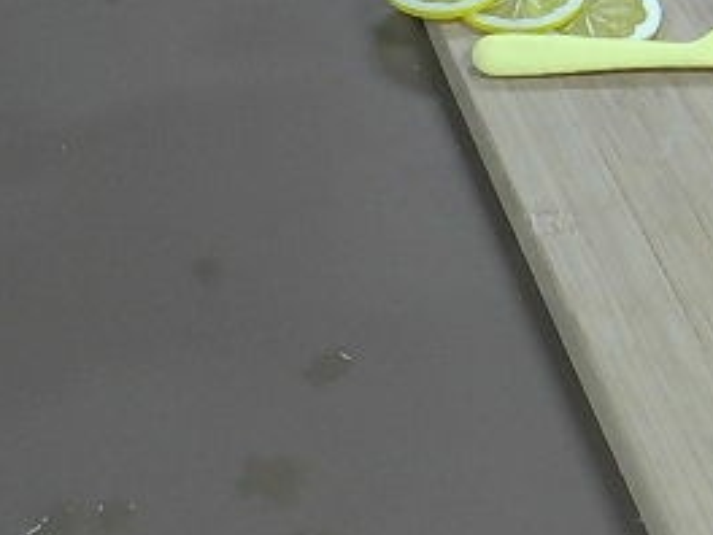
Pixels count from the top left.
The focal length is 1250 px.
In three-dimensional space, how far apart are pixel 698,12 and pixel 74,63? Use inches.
11.3in.
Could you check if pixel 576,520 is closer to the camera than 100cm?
Yes.
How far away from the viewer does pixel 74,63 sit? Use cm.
58.4cm.
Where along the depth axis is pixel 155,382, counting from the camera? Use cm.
46.5cm.
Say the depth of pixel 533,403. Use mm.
461mm.
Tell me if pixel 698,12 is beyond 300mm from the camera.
Yes.
